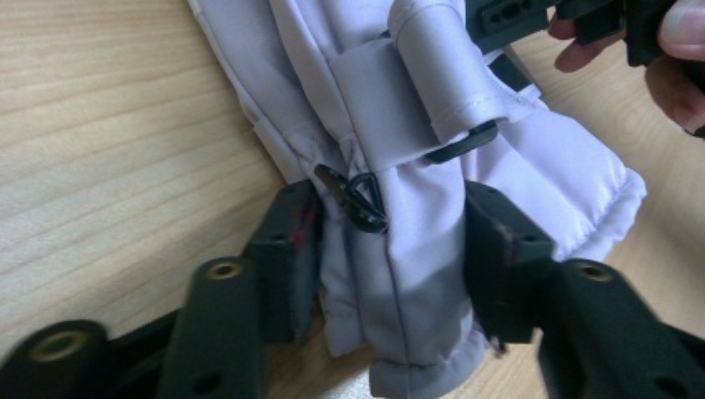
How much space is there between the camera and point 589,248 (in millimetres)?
127

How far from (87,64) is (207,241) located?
0.206 ft

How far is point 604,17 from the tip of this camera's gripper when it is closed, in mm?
131

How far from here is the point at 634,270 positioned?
0.634 feet

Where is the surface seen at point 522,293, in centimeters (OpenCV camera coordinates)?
(3.4, 1.9, 7.1)

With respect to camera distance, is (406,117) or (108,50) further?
(108,50)

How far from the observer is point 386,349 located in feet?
0.287

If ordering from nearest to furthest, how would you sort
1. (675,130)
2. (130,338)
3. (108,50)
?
(130,338), (108,50), (675,130)

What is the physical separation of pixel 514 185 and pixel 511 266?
64mm

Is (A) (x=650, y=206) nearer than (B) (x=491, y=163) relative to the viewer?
No

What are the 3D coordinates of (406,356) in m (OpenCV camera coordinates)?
(0.013, 0.037, 0.086)

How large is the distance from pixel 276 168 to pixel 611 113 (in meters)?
0.271

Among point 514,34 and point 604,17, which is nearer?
point 514,34

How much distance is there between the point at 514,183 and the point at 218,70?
4.30 inches

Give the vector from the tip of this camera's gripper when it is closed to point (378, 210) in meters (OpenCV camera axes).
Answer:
(-0.004, -0.005, -0.029)

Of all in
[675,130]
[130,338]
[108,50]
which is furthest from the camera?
[675,130]

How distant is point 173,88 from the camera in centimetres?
11.3

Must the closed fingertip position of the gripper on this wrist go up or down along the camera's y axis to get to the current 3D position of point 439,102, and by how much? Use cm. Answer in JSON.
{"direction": "up", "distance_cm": 2.7}

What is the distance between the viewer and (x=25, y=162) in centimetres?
8.7

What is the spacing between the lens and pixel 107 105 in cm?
10.1

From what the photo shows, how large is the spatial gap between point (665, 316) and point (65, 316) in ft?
0.838

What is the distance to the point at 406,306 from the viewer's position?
0.083m

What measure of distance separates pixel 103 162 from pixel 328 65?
65 millimetres

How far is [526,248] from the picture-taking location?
69mm

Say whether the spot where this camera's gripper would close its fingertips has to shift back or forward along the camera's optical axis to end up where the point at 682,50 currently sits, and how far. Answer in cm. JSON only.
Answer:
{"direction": "forward", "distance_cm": 2.4}

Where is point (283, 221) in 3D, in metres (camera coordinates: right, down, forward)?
(-0.015, 0.005, 0.077)

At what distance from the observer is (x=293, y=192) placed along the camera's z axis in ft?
0.303
